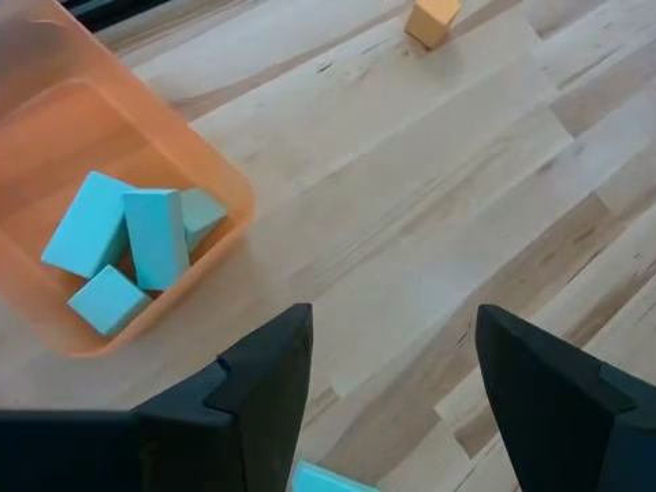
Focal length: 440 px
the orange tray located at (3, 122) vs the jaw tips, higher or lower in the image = Higher.
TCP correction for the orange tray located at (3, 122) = Left: 10 in; up: 1 in.
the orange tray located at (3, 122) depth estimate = 12 in.
